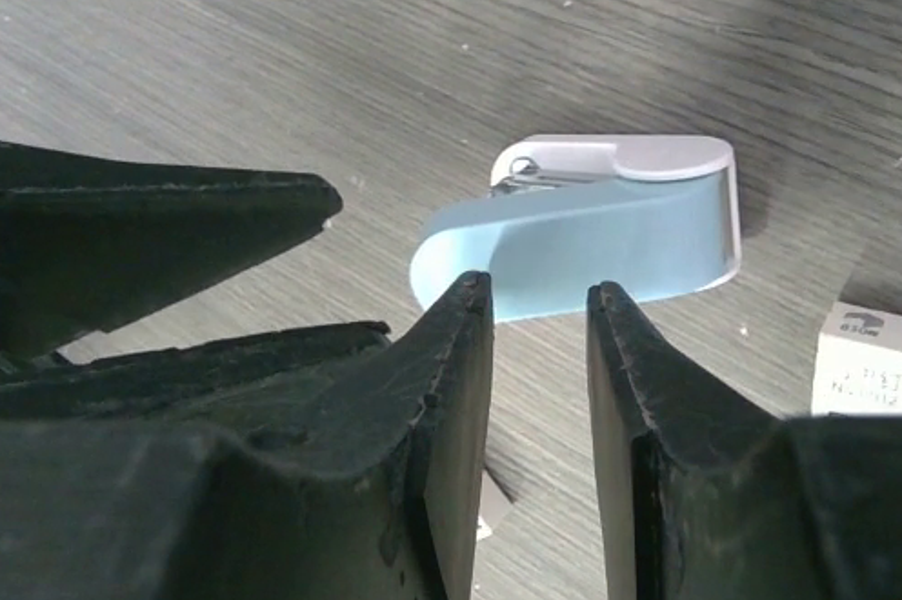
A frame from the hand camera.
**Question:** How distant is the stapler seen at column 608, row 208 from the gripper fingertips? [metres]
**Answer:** 0.022

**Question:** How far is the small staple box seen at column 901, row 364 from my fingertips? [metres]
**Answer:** 0.073

